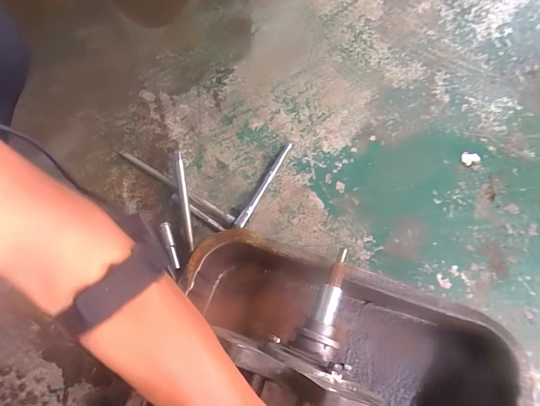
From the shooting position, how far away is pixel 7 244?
17.0cm

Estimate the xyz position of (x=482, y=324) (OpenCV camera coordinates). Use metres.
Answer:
(0.267, 0.152, 0.404)

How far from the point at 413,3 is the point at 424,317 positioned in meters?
0.714

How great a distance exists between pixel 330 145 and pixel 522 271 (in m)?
0.379

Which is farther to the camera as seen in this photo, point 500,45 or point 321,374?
point 500,45

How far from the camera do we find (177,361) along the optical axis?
0.214 meters

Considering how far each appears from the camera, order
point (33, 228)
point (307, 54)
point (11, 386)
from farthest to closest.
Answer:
1. point (307, 54)
2. point (11, 386)
3. point (33, 228)

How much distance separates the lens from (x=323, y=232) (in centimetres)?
54.5

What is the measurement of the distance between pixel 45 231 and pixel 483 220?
2.041ft

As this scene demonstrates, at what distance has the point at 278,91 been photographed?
0.644 m

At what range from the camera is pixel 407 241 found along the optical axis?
1.773 feet

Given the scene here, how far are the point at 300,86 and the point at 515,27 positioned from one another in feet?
1.694

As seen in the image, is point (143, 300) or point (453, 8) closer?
point (143, 300)

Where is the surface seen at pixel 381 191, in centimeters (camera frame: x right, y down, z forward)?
(20.0, -2.1, 57.3)

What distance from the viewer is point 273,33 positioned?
704 millimetres

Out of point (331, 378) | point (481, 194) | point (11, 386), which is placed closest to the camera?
point (331, 378)

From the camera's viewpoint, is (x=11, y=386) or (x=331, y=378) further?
(x=11, y=386)

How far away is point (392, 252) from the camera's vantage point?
1.751ft

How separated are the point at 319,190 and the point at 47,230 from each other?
1.475 ft

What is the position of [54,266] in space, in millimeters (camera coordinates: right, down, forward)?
(-123, 36, 182)

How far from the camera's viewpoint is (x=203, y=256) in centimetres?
41.9

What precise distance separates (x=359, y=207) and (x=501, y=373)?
0.292m

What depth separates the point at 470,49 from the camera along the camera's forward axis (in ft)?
2.292
